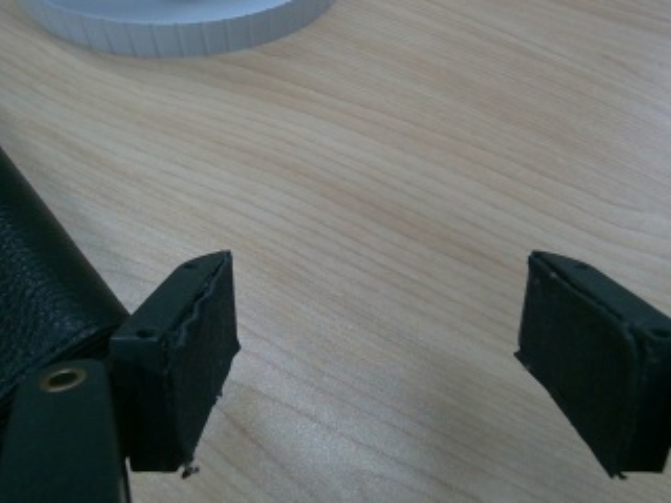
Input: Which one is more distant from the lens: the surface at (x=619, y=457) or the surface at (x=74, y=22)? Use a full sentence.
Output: Comparing how far the surface at (x=619, y=457) and the surface at (x=74, y=22) are from the camera, the farther is the surface at (x=74, y=22).
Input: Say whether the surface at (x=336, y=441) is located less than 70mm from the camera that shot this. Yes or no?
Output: no
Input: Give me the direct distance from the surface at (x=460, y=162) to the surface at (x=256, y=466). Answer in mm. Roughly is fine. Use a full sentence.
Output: The distance separating the surface at (x=460, y=162) and the surface at (x=256, y=466) is roughly 124mm.
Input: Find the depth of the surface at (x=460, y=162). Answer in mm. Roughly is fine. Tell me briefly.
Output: The depth at the surface at (x=460, y=162) is 170mm.
